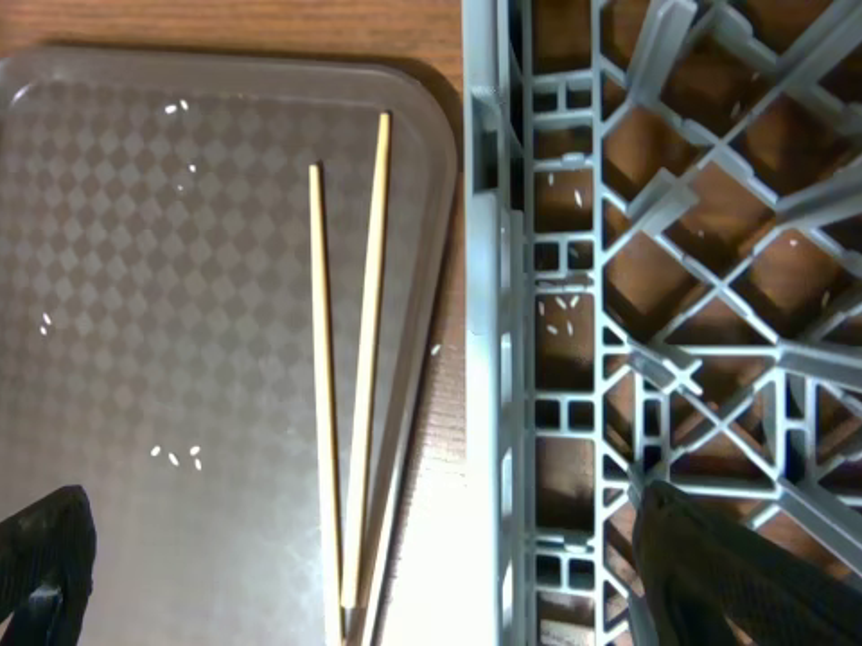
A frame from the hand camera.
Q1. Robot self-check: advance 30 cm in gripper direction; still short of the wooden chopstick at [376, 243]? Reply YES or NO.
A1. NO

